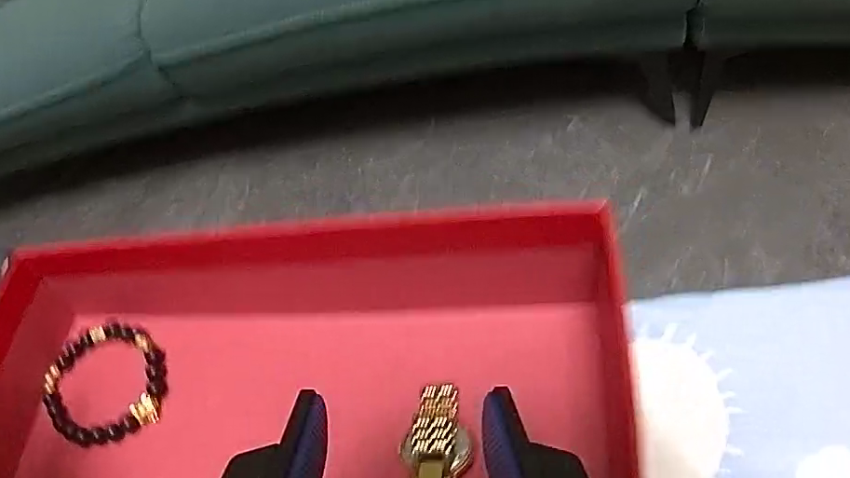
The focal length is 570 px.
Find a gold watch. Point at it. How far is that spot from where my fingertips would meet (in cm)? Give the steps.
Where the fingertips would meet: at (404, 411), depth ≈ 12.9 cm
Gold watch: at (438, 445), depth ≈ 16.1 cm
Forward = object depth - fingertip depth = 16.1 - 12.9 = 3.2 cm
Right of the fingertips ≈ 1.0 cm
Down from the fingertips ≈ 2.0 cm
Distance = √(forward² + right² + down²) = √(3.2² + 1.0² + 2.0²) = 3.9 cm
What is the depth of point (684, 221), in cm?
67.6
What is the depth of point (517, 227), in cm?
16.8
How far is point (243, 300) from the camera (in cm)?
21.6
